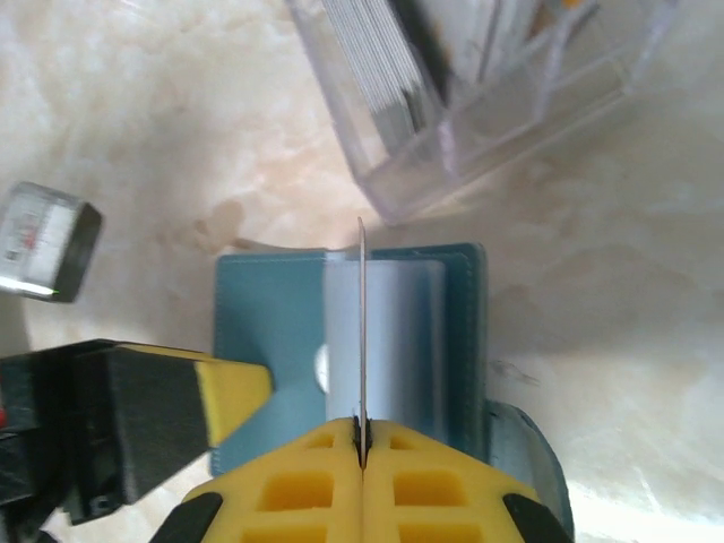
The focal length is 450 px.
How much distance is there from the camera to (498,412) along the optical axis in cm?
11.8

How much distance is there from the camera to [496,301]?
159 millimetres

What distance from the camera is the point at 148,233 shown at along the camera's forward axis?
0.891 feet

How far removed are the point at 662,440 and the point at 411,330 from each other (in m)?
0.088

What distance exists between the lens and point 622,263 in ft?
0.451

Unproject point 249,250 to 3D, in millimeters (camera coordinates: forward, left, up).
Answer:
(225, 57, 13)

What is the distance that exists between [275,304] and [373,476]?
0.143m

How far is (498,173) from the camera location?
0.517 feet

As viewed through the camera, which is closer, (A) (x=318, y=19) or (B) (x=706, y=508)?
(B) (x=706, y=508)

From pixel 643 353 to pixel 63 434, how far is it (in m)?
0.201

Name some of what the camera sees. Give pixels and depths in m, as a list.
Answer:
- small dark-and-white box (45,243): 0.166 m

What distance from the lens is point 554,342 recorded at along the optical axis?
149 millimetres

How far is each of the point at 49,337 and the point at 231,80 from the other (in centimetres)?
26.1

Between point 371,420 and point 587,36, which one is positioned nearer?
point 371,420

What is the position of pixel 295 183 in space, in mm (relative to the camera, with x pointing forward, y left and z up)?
(208, 31, 43)

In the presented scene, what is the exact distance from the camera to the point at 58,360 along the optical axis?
16.4 cm

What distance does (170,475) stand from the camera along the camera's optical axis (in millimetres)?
171

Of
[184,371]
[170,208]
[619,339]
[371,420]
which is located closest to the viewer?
[371,420]
